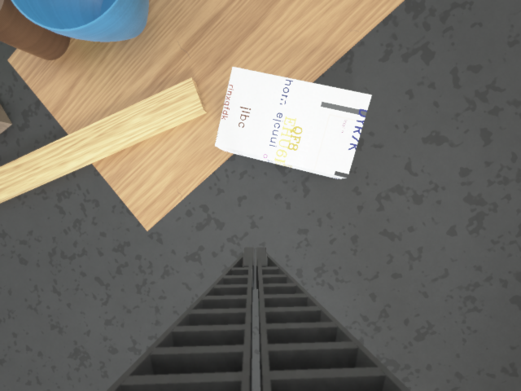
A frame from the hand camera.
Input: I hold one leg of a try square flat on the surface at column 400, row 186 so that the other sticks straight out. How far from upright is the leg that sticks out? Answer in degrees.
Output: 0
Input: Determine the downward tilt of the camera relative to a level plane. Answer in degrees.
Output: 83
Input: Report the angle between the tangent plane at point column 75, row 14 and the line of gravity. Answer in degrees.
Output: 35
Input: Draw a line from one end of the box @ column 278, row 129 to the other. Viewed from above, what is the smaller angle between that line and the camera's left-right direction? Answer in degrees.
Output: 14
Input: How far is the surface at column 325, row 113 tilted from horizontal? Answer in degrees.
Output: 0
